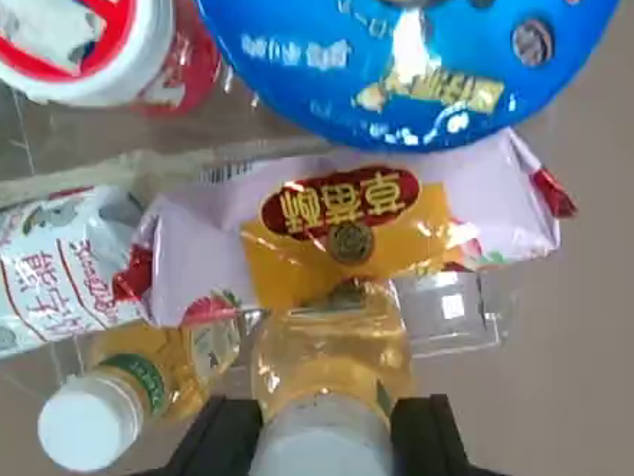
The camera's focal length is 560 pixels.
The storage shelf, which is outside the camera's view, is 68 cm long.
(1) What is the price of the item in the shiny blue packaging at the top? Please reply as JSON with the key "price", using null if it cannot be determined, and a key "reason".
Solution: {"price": null, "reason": "The price cannot be determined from the photo."}
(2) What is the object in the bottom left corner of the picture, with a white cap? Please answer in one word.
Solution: Bottle
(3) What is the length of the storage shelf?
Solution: The storage shelf is 68 cm long.
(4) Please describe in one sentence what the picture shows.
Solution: The picture shows an assortment of packaged snacks and bottled drinks on a brownish surface, viewed from above, with a dark gripper around the white cap of a bottle at the bottom edge.
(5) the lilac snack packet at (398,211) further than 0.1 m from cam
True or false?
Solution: true
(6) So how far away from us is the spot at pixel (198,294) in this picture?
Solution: approx. 0.221 m
